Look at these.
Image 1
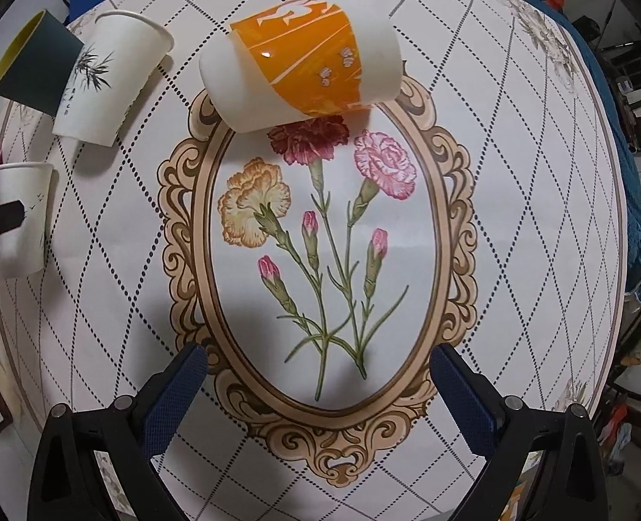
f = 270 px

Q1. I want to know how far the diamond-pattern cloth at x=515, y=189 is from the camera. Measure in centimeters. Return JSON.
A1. {"value_cm": 16.8}

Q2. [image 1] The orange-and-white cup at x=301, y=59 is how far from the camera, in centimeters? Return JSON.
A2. {"value_cm": 8.8}

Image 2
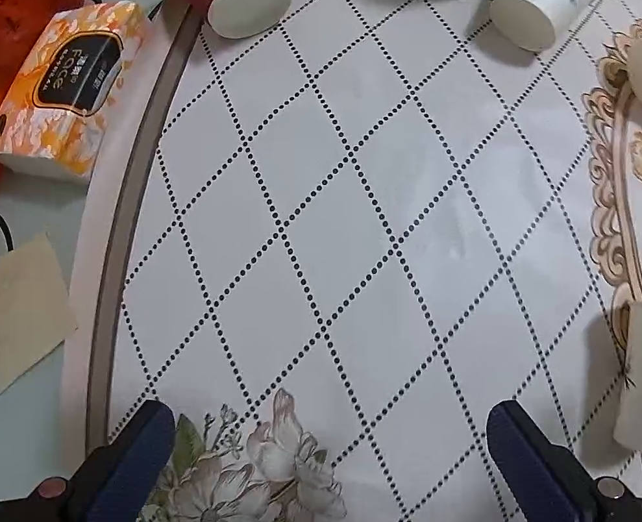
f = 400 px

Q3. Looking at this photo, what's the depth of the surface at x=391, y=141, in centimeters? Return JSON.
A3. {"value_cm": 24.2}

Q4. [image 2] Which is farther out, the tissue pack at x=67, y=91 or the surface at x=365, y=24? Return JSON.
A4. {"value": "surface at x=365, y=24"}

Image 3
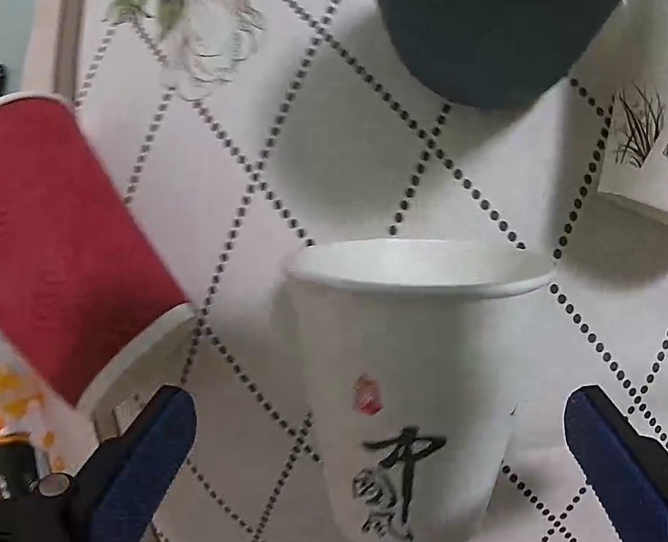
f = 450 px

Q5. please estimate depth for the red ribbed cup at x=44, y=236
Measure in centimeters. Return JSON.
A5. {"value_cm": 12.6}

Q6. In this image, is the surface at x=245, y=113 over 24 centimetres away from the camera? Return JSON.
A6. {"value": false}

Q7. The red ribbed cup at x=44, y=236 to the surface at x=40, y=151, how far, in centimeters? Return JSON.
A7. {"value_cm": 3.2}

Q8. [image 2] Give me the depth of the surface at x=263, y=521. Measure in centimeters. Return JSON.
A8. {"value_cm": 20.7}

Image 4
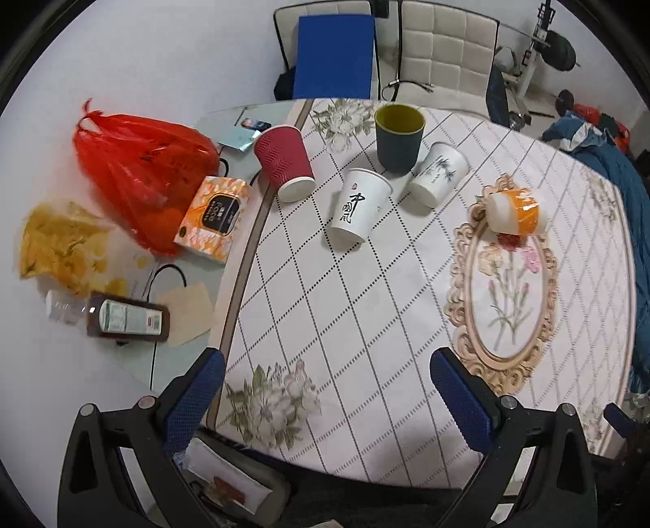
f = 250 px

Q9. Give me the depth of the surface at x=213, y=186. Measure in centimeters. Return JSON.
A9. {"value_cm": 37.7}

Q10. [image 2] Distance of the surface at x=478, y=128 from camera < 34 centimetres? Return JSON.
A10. {"value": true}

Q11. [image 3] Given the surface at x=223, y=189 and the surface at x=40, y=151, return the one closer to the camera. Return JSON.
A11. {"value": "surface at x=40, y=151"}

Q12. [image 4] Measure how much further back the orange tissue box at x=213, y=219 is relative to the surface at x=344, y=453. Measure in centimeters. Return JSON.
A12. {"value_cm": 6.3}

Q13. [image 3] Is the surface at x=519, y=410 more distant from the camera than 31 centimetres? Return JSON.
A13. {"value": false}

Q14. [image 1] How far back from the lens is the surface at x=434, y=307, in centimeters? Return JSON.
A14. {"value_cm": 17.0}

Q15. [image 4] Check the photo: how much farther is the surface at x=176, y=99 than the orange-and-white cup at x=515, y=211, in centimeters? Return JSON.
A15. {"value_cm": 16.2}

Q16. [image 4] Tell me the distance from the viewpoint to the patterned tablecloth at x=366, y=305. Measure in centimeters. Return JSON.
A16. {"value_cm": 34.4}

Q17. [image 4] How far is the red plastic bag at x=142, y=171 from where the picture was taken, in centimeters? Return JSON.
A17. {"value_cm": 30.9}

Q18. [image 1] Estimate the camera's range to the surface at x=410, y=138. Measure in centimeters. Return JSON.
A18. {"value_cm": 16.0}

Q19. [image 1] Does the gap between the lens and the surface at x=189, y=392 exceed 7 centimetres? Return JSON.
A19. {"value": true}

